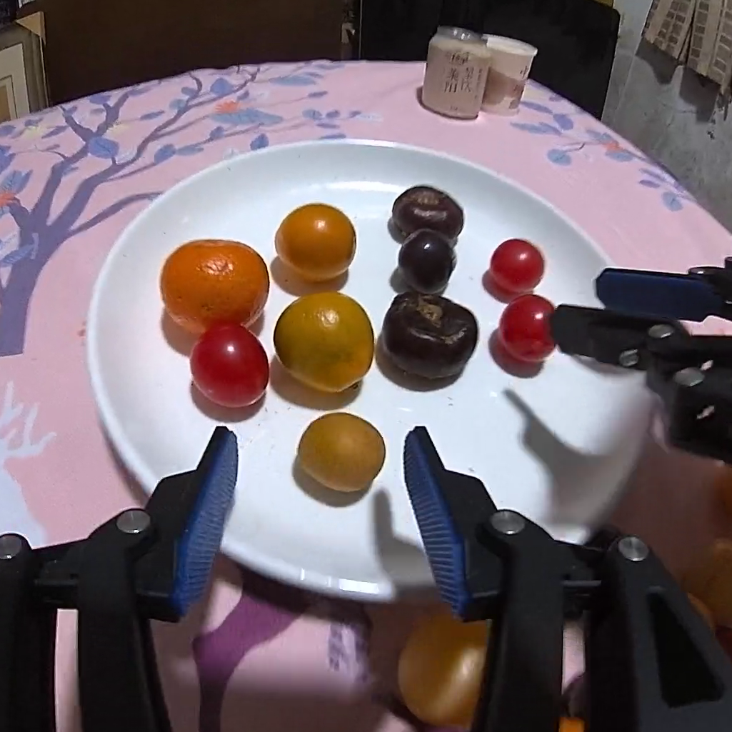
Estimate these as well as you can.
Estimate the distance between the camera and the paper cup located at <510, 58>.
It's roughly 36.9 cm from the lens.
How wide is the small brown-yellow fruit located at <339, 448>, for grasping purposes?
Probably around 2.8 cm.
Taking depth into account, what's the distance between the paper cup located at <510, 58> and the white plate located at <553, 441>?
Looks like 40.8 cm.
